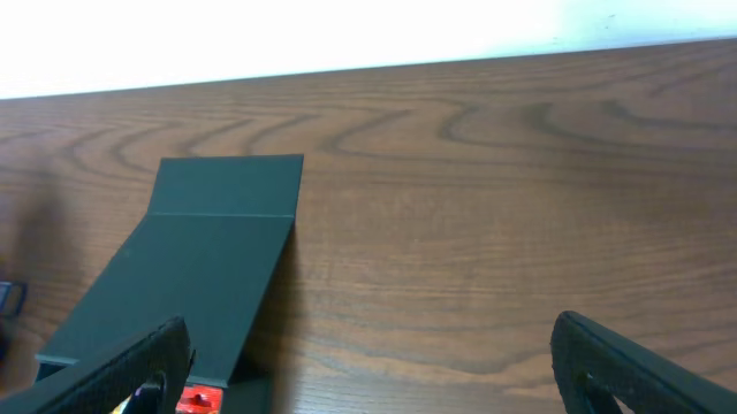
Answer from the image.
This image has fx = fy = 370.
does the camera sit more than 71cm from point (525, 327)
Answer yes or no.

No

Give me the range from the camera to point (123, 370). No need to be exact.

7cm

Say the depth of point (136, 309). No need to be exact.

36cm

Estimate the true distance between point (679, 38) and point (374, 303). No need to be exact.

43cm

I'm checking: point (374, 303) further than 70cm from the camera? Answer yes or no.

No

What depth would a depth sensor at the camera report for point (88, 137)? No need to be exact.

53cm

